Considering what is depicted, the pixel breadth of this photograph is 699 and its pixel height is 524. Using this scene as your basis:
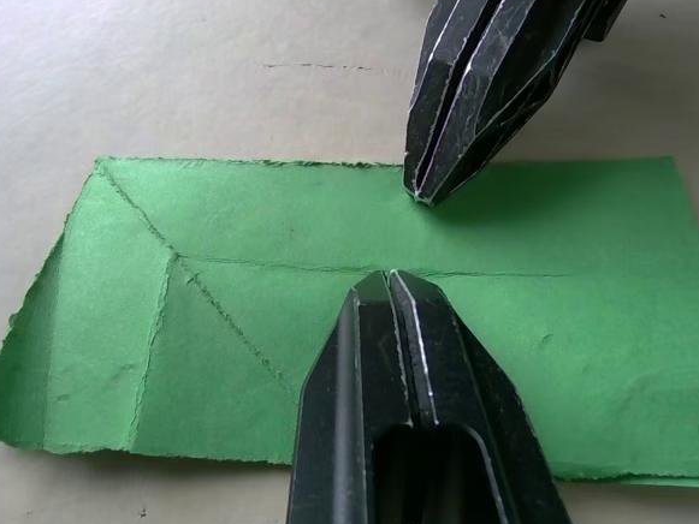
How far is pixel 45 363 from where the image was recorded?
0.092m

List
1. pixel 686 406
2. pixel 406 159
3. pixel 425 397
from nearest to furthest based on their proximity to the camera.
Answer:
pixel 425 397 < pixel 686 406 < pixel 406 159

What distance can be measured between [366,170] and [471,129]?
0.032 m

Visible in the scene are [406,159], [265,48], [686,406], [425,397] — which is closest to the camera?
[425,397]

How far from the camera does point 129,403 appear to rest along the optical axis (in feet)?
0.293

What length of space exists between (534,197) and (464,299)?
0.032 metres

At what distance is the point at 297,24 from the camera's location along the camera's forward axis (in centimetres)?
15.1

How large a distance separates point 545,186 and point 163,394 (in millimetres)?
95

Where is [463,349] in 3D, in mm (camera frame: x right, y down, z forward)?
(17, 13, 69)

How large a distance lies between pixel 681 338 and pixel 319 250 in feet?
0.248

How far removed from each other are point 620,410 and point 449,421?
0.157 ft

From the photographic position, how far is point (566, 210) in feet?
0.357

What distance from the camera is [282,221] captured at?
0.109 m

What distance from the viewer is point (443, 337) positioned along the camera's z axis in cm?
6.9

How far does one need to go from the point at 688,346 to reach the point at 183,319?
0.101 m

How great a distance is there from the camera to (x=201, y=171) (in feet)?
0.378

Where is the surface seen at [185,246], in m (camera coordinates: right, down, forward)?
(-0.036, -0.003, 0.105)

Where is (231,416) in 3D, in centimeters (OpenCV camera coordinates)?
(-2.2, 2.9, 8.8)

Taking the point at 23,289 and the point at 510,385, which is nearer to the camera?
the point at 510,385

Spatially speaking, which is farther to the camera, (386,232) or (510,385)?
(386,232)

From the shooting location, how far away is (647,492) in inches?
3.17

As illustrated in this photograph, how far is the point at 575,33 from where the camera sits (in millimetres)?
94
